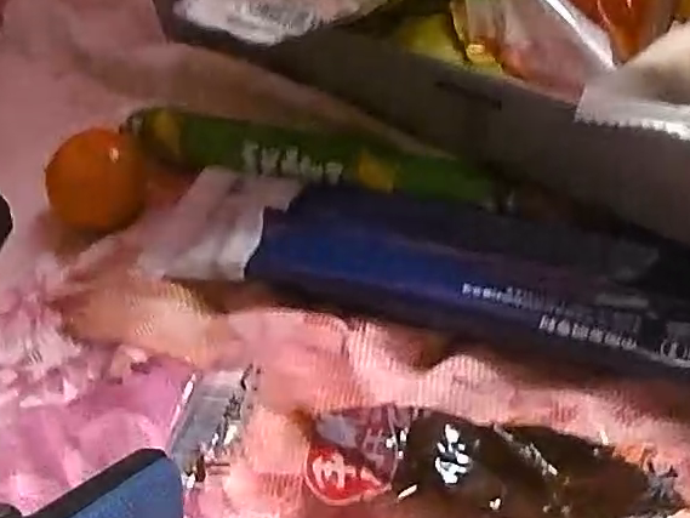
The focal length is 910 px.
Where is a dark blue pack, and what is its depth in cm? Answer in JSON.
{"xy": [500, 282], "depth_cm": 23.1}
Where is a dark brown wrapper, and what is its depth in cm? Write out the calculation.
Pixel: (500, 472)
Opposite edges: (310, 445), (683, 508)
Apparent span = sqrt((683 - 310)^2 + (508 - 445)^2) = 378 px
Actual span ≈ 8.6 cm
Depth = focal length * actual span / apparent span = 910 * 8.6 / 378 = 20.7 cm
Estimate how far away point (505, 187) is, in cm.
25.7
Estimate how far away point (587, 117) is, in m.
0.215
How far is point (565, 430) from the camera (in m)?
0.207
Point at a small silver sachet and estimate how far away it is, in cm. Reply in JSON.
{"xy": [211, 416], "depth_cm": 21.4}
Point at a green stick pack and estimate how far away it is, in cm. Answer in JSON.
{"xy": [319, 157], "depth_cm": 27.0}
